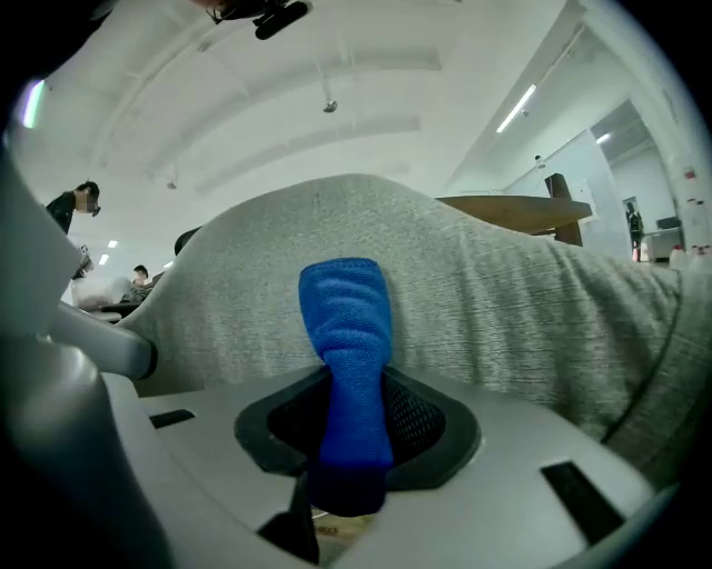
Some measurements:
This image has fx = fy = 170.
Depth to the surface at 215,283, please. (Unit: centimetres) I'd say 15.5 centimetres.
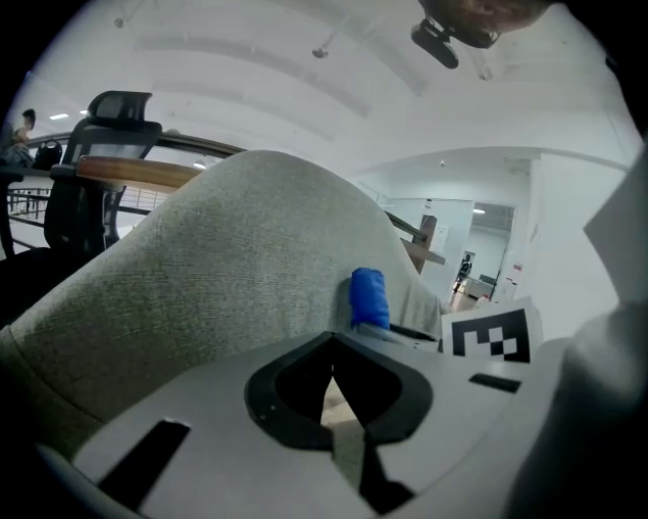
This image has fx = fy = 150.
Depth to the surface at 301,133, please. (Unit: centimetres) I'd say 366.8 centimetres.
